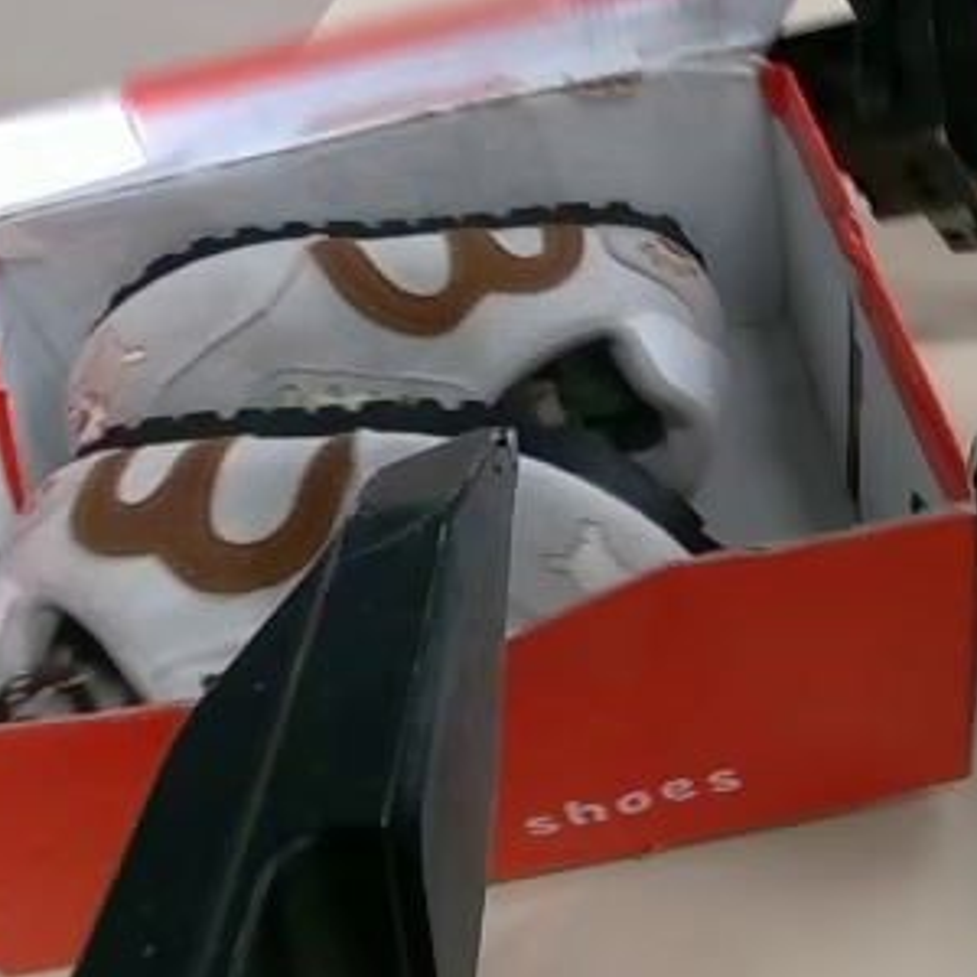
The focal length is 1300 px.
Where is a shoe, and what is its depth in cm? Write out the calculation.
Location: (571, 314)
Opposite edges: (109, 310), (719, 353)
Apparent span = √((719 − 109)² + (353 − 310)²) = 612 px
Physical span ≈ 13.7 cm
Distance = focal length × physical span ÷ apparent span = 1300 × 13.7 ÷ 612 = 29.1 cm
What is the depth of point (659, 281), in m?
0.288
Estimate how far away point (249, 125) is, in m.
0.307
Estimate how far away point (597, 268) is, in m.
0.284
